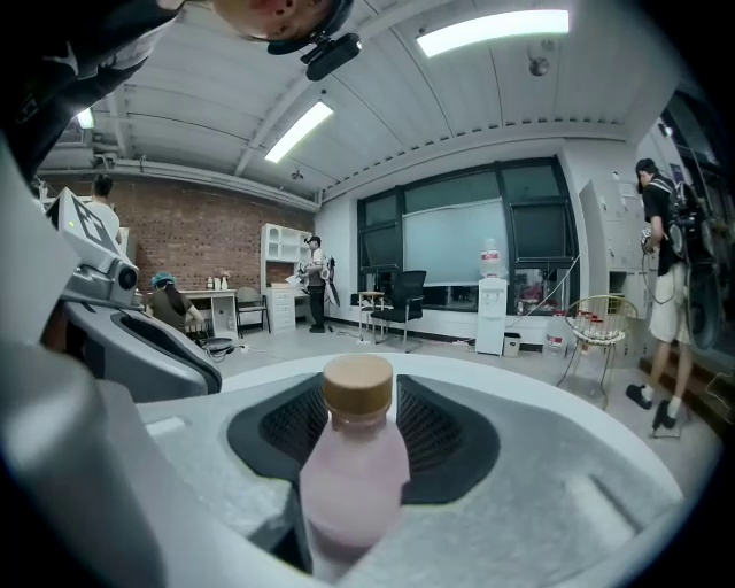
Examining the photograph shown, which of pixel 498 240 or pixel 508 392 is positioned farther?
pixel 498 240

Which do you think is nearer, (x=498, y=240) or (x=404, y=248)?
(x=498, y=240)

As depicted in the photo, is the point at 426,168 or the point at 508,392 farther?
the point at 426,168

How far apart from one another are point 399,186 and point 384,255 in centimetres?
129.0

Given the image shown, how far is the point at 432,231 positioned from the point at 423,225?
0.627ft

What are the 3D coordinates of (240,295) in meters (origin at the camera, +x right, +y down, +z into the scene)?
(-2.041, 0.111, 2.511)

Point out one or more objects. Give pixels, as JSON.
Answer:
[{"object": "bottle", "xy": [354, 461]}]

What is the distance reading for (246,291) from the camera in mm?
2591

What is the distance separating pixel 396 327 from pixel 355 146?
9.381 ft

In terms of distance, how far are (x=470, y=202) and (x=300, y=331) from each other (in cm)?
333.6

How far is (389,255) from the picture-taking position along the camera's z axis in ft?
9.957

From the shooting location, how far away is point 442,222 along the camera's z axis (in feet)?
8.118

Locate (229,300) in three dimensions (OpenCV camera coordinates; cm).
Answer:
(-212.5, 17.8, 232.3)

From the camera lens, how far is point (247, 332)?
250.5cm

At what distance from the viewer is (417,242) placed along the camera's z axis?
2.742 metres

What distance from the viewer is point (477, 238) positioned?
7.157 feet

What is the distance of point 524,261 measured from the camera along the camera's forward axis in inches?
69.24

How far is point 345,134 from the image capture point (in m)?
1.911
